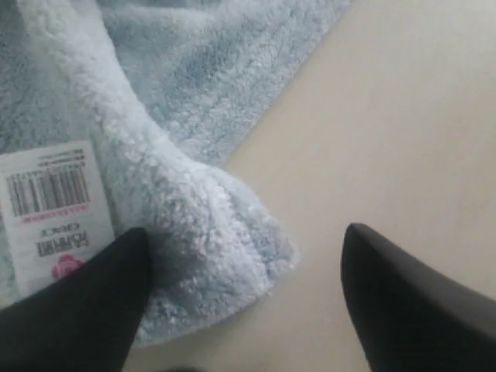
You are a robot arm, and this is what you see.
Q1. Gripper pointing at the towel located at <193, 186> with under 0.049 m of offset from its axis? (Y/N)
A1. Y

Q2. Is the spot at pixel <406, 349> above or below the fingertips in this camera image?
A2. below

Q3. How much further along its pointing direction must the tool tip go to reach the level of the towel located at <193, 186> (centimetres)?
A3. ~0.7 cm

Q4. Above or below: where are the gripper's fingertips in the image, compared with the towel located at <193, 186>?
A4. below

